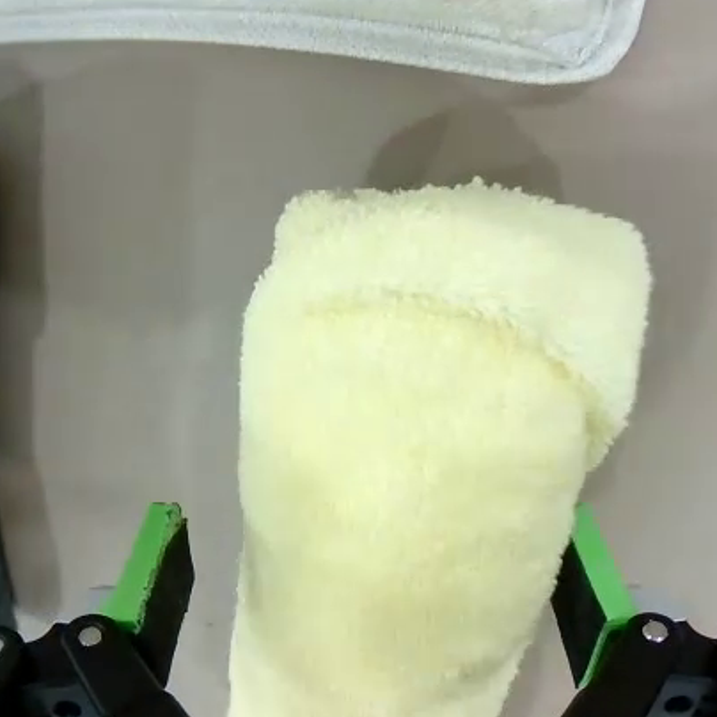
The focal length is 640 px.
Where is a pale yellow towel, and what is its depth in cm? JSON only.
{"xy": [432, 441], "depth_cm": 10.2}
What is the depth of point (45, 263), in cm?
19.3
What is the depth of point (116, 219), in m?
0.18
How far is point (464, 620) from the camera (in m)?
0.11
